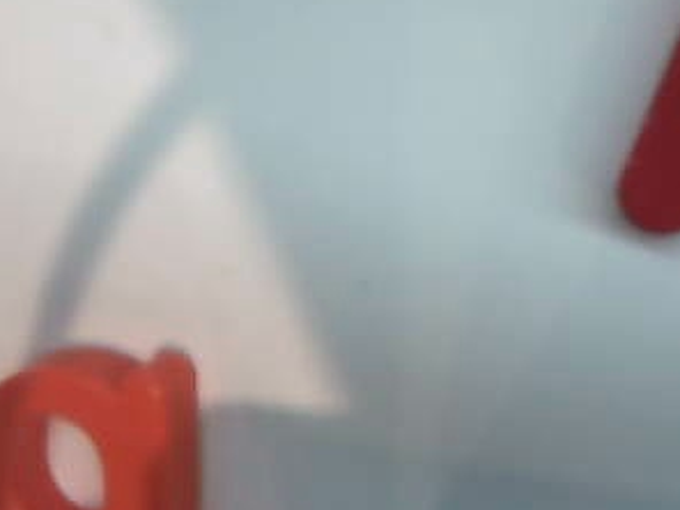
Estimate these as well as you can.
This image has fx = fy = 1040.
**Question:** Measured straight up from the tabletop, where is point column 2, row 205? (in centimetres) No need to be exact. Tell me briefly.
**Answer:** Point column 2, row 205 is 0 cm above the tabletop.

